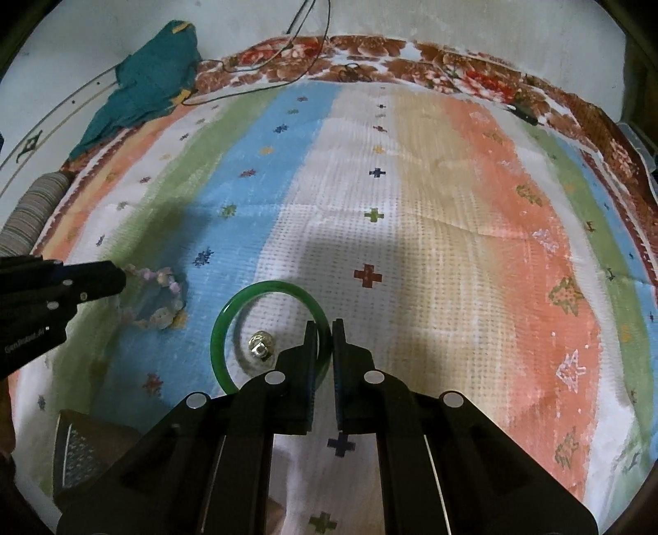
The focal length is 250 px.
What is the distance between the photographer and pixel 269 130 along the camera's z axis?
12.51 inches

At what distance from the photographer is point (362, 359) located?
0.299ft

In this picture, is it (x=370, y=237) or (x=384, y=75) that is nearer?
(x=370, y=237)

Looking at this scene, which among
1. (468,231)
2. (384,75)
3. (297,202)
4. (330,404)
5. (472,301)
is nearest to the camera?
(330,404)

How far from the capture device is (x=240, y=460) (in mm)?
44

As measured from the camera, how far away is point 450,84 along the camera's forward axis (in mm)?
426

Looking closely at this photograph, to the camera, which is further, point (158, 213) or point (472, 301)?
point (158, 213)

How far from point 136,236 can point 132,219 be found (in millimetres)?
39

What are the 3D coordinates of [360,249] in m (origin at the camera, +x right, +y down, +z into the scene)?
(0.024, -0.015, 0.191)

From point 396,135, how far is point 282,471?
0.361 m

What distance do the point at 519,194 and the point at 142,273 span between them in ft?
1.348

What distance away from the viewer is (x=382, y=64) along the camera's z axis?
0.473 meters

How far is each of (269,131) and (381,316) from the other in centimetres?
29.9

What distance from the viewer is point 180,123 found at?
1.286 feet

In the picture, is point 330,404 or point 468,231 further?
point 468,231

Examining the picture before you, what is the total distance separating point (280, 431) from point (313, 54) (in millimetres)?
829

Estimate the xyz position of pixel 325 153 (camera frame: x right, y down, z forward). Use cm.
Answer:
(-0.4, -13.1, 26.8)

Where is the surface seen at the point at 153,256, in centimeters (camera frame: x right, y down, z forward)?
(-17.4, -1.2, 20.8)

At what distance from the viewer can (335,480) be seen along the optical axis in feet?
0.351

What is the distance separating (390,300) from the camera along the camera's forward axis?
0.167 meters

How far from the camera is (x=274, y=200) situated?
0.757 ft

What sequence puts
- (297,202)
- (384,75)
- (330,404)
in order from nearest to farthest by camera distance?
1. (330,404)
2. (297,202)
3. (384,75)

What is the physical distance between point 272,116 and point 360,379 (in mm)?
400
